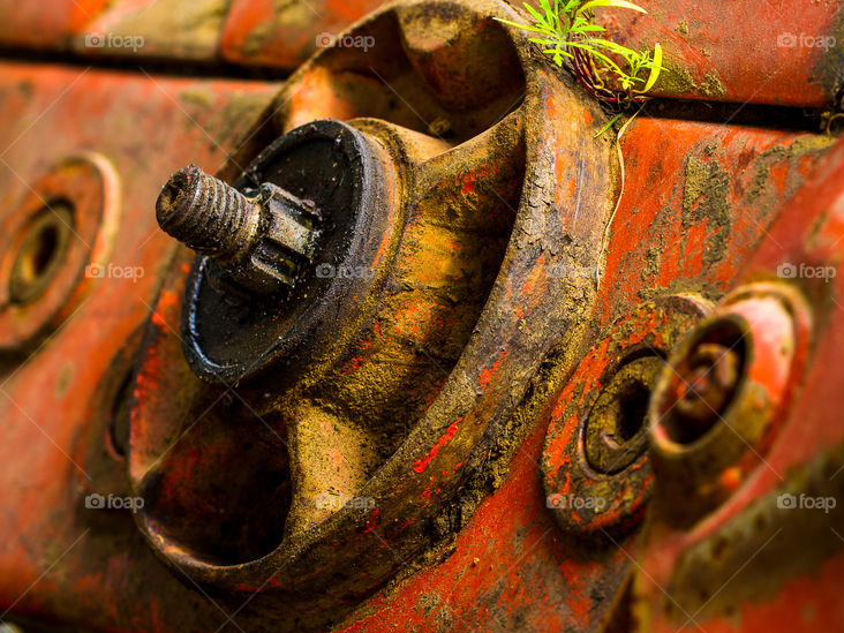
**Question:** Quick one: is the bolt thread seen at 206,213 under 0.6 inches wide? Yes or no?
**Answer:** No

